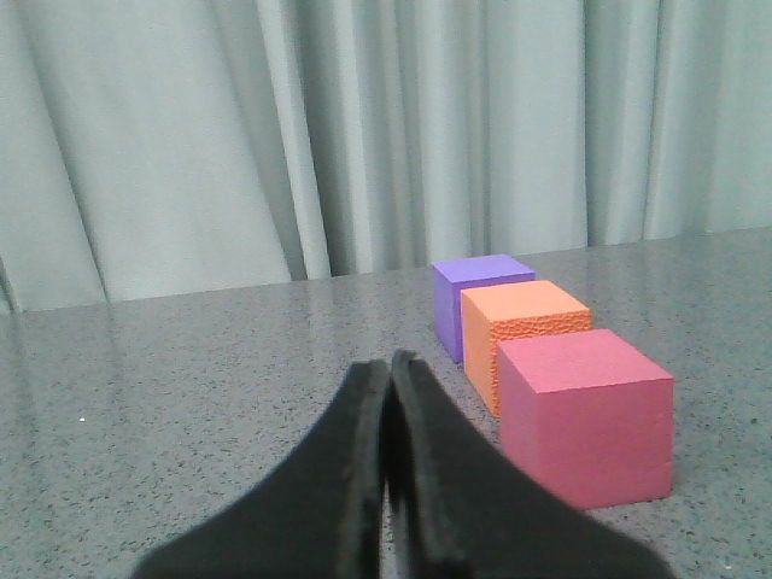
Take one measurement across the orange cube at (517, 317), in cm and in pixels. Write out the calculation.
Real size ≈ 7.9 cm
Opposite edges: (464, 368), (552, 284)
Size in pixels = √((552 - 464)² + (368 - 284)²) = 122 px
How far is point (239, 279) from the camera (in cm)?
66.6
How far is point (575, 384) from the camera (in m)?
0.250
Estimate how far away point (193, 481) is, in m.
0.307
